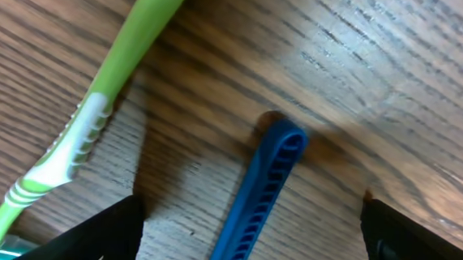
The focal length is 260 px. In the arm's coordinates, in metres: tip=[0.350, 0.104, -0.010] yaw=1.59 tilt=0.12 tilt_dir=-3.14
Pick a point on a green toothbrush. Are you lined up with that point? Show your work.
Green toothbrush: pixel (100, 106)
Where the gripper would land: (251, 208)
Offset right in the picture ≈ -0.045 m
Offset up in the picture ≈ 0.040 m
Picture right, in the arm's axes = (cos(yaw), sin(yaw)) = (cos(1.59), sin(1.59)) = (-0.019, 1.000)
Picture up, in the arm's axes = (-sin(yaw), cos(yaw)) = (-1.000, -0.019)
Move = offset right * picture right + offset up * picture up = -0.045 * (-0.019, 1.000) + 0.040 * (-1.000, -0.019) = (-0.039, -0.046) m
Target = tip + move = (0.350, 0.104) + (-0.039, -0.046) = (0.311, 0.058) m
Length of the move = sqrt((-0.039)^2 + (-0.046)^2) = 0.060 m
Lined up (within 0.02 m)? 0.060 >= 0.02, so no
